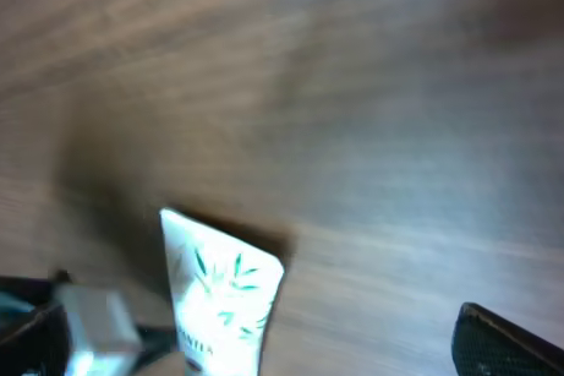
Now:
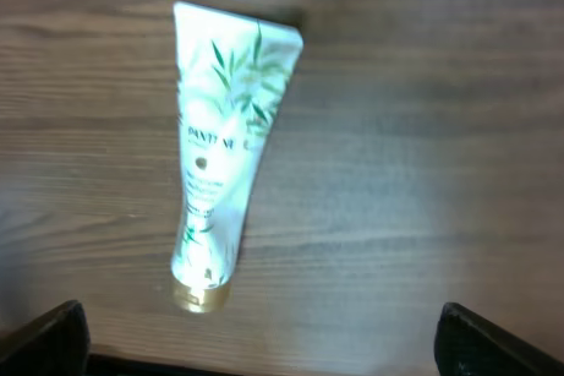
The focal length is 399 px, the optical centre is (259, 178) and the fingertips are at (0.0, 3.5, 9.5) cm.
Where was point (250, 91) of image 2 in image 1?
[232, 308]
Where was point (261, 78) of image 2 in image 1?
[242, 297]
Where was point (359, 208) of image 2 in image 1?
out of view
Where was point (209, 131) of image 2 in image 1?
[199, 340]
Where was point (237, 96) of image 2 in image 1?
[220, 311]
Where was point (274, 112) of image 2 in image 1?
[262, 325]
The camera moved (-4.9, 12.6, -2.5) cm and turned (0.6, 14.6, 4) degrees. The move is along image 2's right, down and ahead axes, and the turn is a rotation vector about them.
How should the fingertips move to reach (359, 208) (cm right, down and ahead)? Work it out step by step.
In image 1: out of view, so can't triangulate
Depth ≈ 28.3 cm
Right of the camera = (x - centre x) × depth / focal length = (359 - 259) × 28.3 / 399 = 7.1 cm
Down from the camera = (y - centre y) × depth / focal length = (208 - 178) × 28.3 / 399 = 2.1 cm
Offset = (right, down, depth) - fingertips = (7.1, 2.1, 28.3) - (0.0, 3.5, 9.5) = (7.1, -1.4, 18.8) cm
Would closing now pinch that exact spot? no
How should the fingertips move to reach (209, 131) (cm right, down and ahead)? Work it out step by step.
In image 1: (199, 340)
Lens distortion: small
Without the rotation = (199, 340) rotated by (-0.6, -14.6, -4) degrees = (101, 365)
Disparity in y = 365 - 131 = 234 px
Pixels from centre = 365 - 178 = 187 px
Depth = (focal length × move down - pixels from centre × move ahead) / disparity = (399 × 12.6 - 187 × (-2.5)) / 234 = (5027.4 - (-467.5)) / 234 = 5494.9 / 234 = 23.5 cm
Right of the camera = (x - centre x) × depth / focal length = (209 - 259) × 23.5 / 399 = -2.9 cm
Down from the camera = (y - centre y) × depth / focal length = (131 - 178) × 23.5 / 399 = -2.8 cm
Offset = (right, down, depth) - fingertips = (-2.9, -2.8, 23.5) - (0.0, 3.5, 9.5) = (-2.9, -6.3, 14.0) cm
Would closing now pinch that exact spot? no
